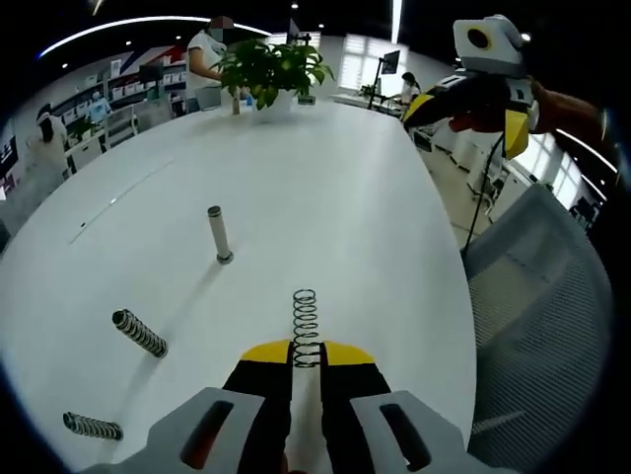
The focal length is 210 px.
Please tell me the depth of the loose spring at x=306, y=318 as seen from the camera. -> about 6.3in
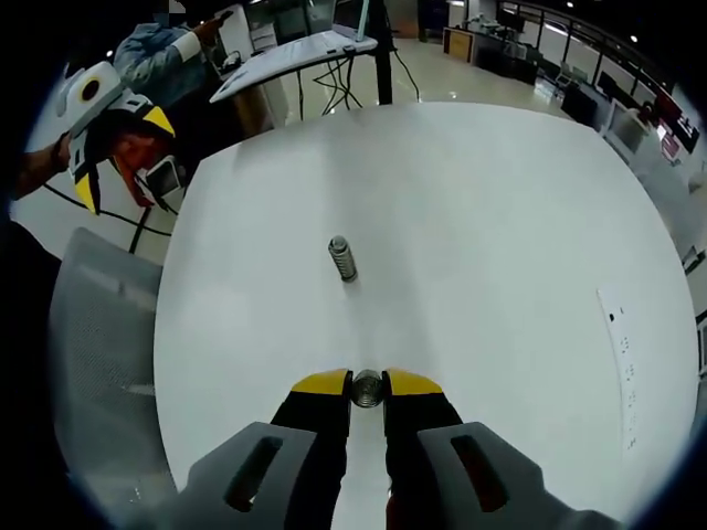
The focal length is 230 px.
Please tell me the depth of the spot at x=282, y=183 as seen from the camera. -> about 11.5in
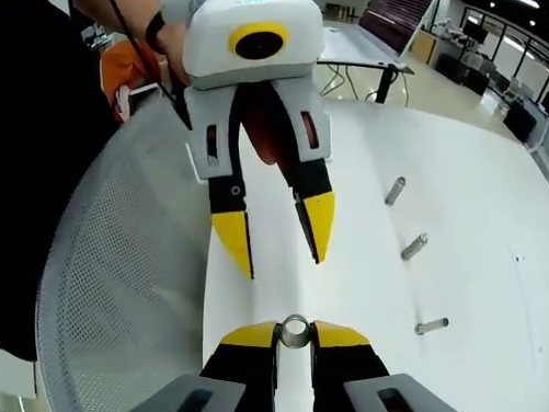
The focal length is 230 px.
Please tell me the depth of the spot at x=479, y=137 as seen from the camera. -> about 20.1in
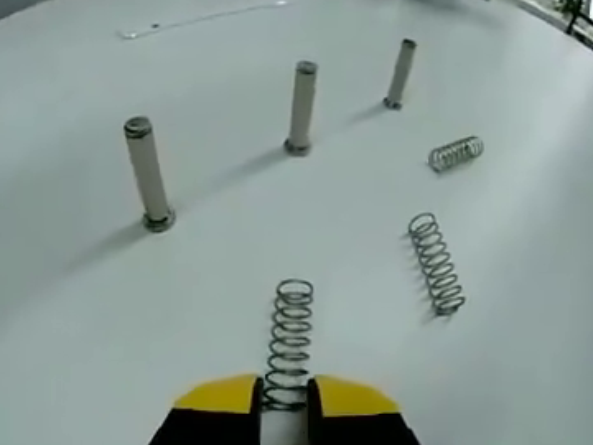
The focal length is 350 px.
Please tell me the depth of the spot at x=475, y=0 as seen from the camera. -> about 36.6in
